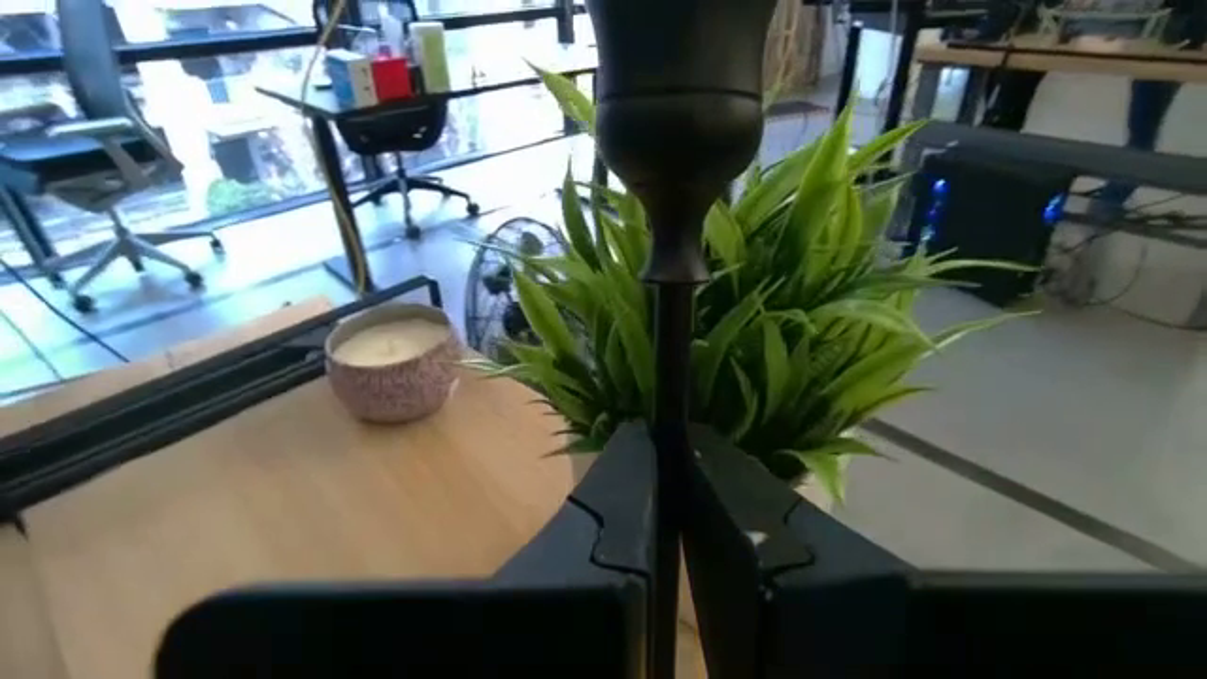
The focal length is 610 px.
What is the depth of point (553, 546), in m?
0.063
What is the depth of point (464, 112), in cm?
364.4
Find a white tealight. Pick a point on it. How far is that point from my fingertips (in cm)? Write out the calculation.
Where the fingertips would meet: at (674, 447), depth ≈ 10.9 cm
White tealight: at (396, 340), depth ≈ 29.8 cm
Forward = object depth - fingertip depth = 29.8 - 10.9 = 18.9 cm
Right of the fingertips ≈ -11.7 cm
Down from the fingertips ≈ -2.0 cm
Total distance = √(forward² + right² + down²) = √(18.9² + (-11.7)² + (-2.0)²) = 22.3 cm
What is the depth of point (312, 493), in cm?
25.1
